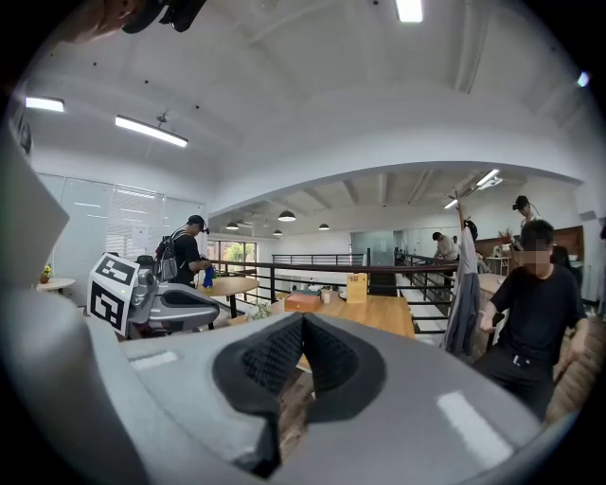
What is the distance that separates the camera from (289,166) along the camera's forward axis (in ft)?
6.979

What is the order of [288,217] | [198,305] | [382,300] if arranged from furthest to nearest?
[288,217] → [382,300] → [198,305]

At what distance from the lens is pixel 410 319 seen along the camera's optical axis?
0.694 m

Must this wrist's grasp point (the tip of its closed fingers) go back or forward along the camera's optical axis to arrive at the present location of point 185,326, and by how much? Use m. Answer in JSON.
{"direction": "forward", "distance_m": 0.044}

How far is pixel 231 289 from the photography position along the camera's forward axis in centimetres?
151.7

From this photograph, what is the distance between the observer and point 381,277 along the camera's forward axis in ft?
17.485

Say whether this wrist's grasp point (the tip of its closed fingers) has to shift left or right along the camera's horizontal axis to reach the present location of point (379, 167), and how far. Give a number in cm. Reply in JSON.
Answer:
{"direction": "right", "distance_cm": 92.3}

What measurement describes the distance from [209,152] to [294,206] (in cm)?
419.7

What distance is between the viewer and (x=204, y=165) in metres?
2.946

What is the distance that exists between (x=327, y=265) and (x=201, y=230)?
5.136 feet

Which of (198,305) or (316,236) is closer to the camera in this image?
(198,305)

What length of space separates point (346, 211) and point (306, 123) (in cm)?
529.0

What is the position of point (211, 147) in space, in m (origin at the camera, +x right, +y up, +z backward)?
(-2.192, 2.237, -2.657)

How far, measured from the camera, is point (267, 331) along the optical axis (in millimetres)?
71

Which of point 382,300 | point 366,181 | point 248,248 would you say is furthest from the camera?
point 248,248

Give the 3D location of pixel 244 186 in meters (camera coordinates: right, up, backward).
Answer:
(-1.189, 1.112, -2.627)

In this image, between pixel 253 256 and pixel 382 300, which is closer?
pixel 382 300

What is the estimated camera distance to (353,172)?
5.496 feet

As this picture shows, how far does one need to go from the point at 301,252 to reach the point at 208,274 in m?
6.664

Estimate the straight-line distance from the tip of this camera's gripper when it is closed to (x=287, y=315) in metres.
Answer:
0.010

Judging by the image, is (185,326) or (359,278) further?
(359,278)

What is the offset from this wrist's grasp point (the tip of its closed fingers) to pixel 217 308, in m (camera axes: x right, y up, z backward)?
(-0.132, -0.054, -0.088)

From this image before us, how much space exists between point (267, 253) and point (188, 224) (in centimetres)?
679.2

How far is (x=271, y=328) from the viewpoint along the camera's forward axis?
7.5 centimetres

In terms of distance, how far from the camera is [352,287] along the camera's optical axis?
1.091 meters

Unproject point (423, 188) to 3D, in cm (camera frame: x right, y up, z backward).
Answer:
(434.9, 191.7, -410.6)

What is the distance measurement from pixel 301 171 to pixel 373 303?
192.1 centimetres
